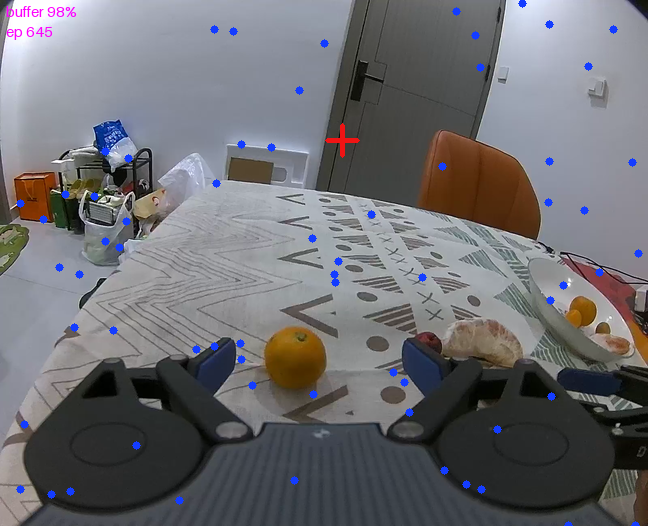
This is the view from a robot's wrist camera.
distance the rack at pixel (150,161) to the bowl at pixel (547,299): 1856mm
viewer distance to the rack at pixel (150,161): 1466mm
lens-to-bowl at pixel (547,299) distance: 262mm
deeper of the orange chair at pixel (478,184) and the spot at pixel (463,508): the orange chair at pixel (478,184)
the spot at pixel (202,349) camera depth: 186mm
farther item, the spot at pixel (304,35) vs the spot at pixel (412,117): the spot at pixel (412,117)
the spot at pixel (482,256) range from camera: 397mm
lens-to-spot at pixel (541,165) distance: 1034mm
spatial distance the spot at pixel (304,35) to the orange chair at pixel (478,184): 1196mm
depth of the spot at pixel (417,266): 331mm
